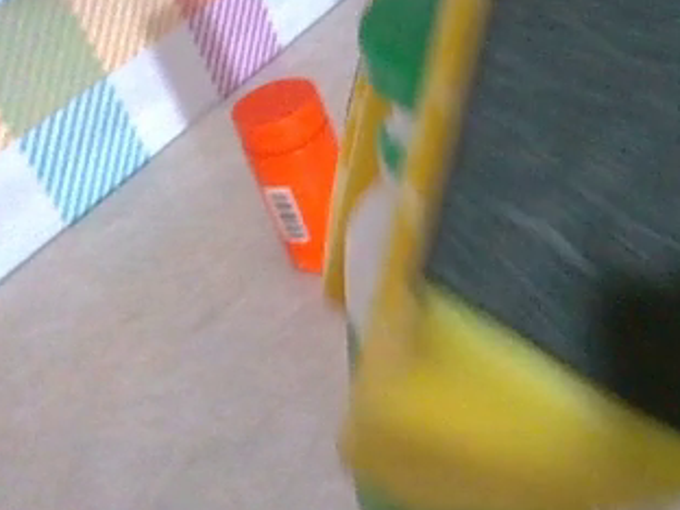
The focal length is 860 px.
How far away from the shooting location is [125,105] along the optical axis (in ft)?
2.213

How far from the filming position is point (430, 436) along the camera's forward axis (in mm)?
80

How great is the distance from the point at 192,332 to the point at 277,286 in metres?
0.056

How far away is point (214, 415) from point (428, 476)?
1.269ft

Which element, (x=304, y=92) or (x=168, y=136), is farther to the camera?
(x=168, y=136)

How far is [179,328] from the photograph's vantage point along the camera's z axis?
527mm

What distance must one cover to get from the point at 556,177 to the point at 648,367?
0.019 metres

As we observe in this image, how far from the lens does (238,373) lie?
482 millimetres

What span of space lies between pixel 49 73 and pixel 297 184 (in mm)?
249

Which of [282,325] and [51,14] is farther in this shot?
[51,14]

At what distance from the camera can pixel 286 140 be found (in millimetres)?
465

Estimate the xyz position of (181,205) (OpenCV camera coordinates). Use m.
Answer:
(-0.114, -0.037, 0.633)

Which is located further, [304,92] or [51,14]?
[51,14]

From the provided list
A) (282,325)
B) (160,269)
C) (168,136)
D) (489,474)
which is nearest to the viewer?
(489,474)

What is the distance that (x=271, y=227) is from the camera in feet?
1.895

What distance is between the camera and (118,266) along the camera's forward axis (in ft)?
1.954

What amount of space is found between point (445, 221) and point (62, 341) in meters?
0.521

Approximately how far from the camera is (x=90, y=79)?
0.646 m

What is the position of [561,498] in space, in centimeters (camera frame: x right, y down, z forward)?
(2.1, 2.3, 8.3)

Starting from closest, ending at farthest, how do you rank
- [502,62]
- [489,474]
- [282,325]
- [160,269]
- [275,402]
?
[502,62] → [489,474] → [275,402] → [282,325] → [160,269]

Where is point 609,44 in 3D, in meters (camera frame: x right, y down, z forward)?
(0.020, -0.015, 0.060)

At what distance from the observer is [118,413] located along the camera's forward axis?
48.6cm

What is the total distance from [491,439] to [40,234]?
2.003 feet
